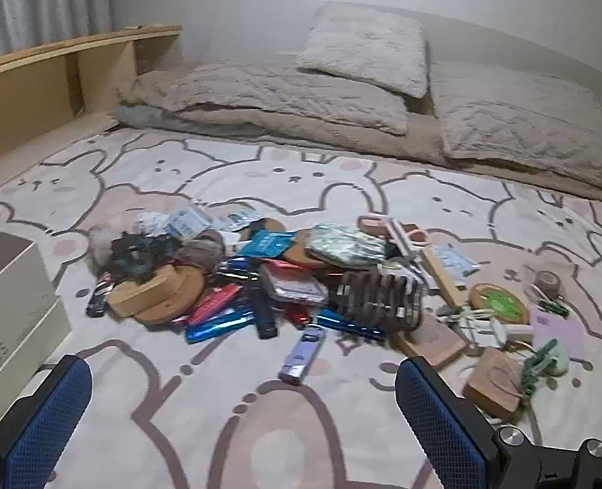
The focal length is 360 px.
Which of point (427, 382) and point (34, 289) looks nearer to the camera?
point (427, 382)

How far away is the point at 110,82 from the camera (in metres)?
1.007

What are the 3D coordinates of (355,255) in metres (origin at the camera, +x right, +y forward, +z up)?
(0.068, 0.446, -0.013)

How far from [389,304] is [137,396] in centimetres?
27.4

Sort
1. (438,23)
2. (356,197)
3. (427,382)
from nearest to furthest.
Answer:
(427,382)
(356,197)
(438,23)

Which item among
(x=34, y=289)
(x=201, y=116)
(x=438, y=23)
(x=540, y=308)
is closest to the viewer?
(x=34, y=289)

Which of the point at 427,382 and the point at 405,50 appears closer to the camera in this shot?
the point at 427,382

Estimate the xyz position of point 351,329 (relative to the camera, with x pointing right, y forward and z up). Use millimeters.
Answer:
(58, 394, -93)

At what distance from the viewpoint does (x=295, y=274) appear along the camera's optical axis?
441 mm

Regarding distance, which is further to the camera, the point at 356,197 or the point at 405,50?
the point at 405,50

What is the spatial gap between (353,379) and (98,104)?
3.983 feet

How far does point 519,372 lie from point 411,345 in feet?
0.435

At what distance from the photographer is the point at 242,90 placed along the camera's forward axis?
89.9 centimetres

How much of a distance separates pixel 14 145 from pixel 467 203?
1.219 m

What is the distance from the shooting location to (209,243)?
0.464 m

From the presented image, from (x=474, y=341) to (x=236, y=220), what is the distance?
0.399m

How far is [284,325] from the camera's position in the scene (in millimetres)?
402

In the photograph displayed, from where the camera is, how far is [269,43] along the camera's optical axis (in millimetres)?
1194

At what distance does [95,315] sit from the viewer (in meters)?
0.376

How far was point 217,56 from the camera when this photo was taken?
125.0 cm

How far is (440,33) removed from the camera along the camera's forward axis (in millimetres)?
1050

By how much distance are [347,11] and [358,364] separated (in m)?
1.082

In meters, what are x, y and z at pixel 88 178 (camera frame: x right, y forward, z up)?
(-0.451, 0.671, 0.147)
